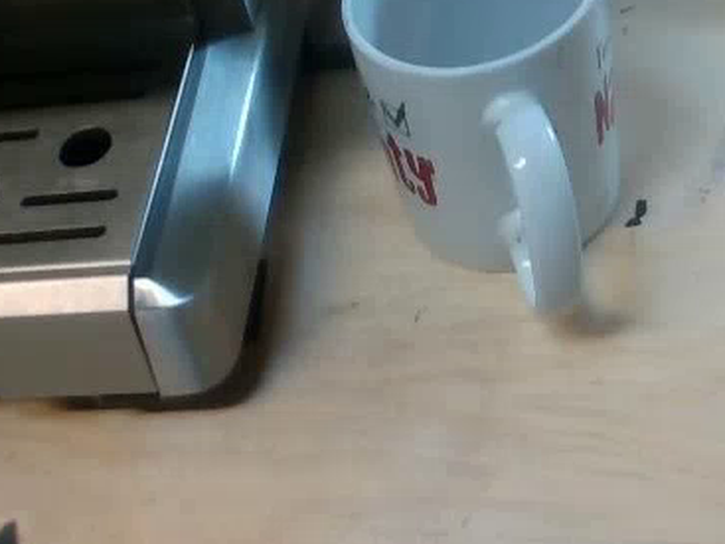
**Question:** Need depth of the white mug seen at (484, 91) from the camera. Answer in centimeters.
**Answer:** 35.4

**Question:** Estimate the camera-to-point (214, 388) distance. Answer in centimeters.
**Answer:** 41.7

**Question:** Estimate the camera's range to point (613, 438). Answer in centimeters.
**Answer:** 36.9

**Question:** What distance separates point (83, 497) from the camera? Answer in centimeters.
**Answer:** 40.1

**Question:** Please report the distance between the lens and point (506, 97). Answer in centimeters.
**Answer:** 35.5

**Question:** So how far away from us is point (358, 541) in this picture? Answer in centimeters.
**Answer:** 36.7

